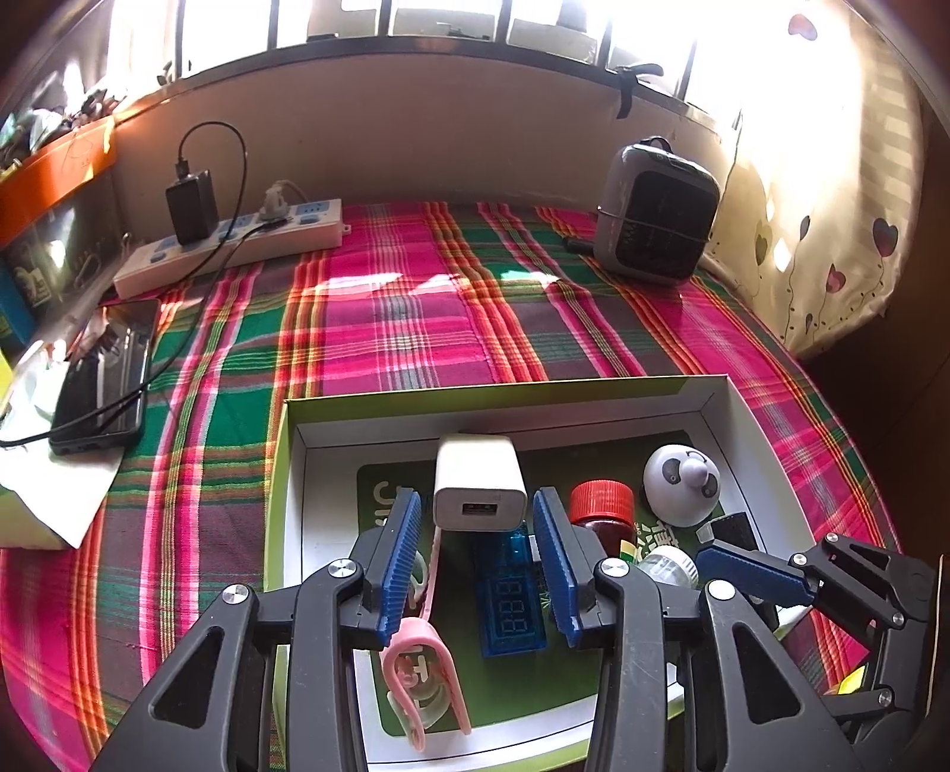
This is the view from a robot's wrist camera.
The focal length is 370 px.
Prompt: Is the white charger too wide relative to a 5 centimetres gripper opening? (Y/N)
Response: N

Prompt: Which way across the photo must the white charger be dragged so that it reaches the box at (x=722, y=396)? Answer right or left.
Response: Right

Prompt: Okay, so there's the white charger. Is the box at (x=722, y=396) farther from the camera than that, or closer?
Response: Farther

